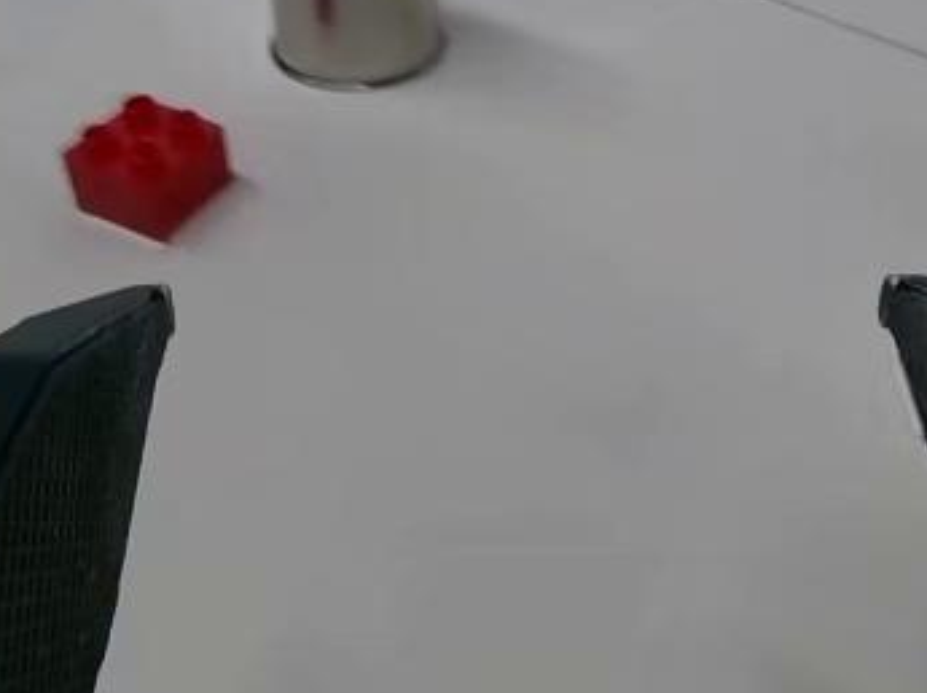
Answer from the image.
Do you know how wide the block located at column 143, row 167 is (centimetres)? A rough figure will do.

4

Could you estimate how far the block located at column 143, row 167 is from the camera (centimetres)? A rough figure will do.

26

